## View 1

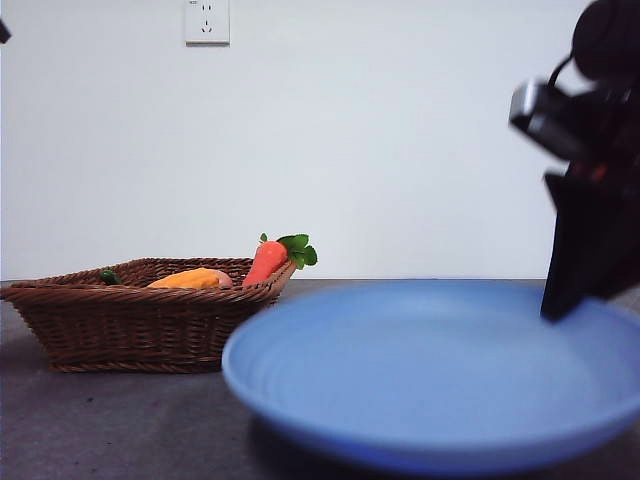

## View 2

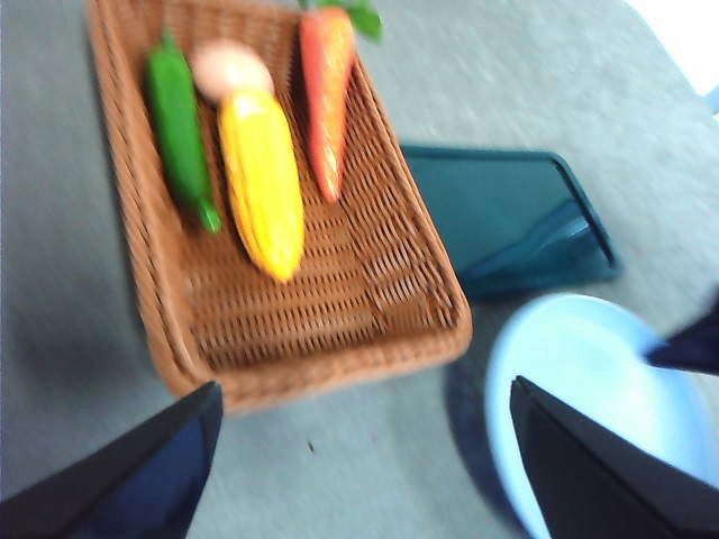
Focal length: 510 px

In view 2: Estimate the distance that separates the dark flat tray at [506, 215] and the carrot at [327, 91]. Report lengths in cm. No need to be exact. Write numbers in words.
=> Twenty-two centimetres
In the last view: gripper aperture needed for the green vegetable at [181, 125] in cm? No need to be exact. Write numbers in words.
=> Three centimetres
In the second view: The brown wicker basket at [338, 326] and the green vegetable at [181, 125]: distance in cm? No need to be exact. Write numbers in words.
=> Seventeen centimetres
